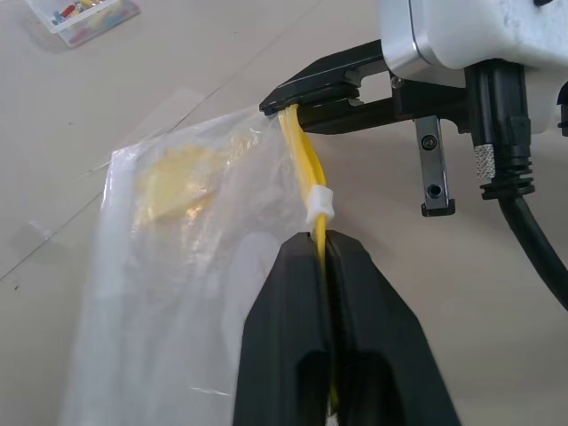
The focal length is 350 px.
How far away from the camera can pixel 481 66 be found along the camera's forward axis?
0.094 m

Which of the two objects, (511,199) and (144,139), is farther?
(144,139)

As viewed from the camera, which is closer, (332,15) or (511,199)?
(511,199)

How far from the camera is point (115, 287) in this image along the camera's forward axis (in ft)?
0.613

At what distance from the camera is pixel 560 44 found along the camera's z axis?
0.313 feet

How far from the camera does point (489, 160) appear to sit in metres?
0.094

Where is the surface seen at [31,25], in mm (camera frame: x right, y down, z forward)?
(-273, -211, 375)

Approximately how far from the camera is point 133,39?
0.330m

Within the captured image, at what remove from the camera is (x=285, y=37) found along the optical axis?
0.287 m

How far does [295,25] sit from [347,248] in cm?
27.4

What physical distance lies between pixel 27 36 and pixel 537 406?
0.508 metres

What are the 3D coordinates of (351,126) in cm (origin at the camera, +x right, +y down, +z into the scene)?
(3.2, -4.2, 16.1)

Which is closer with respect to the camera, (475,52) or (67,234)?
(475,52)

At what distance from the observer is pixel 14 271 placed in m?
0.206

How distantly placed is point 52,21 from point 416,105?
35.7cm

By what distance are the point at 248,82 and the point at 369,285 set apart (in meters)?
0.229

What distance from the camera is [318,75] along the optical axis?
0.149 m
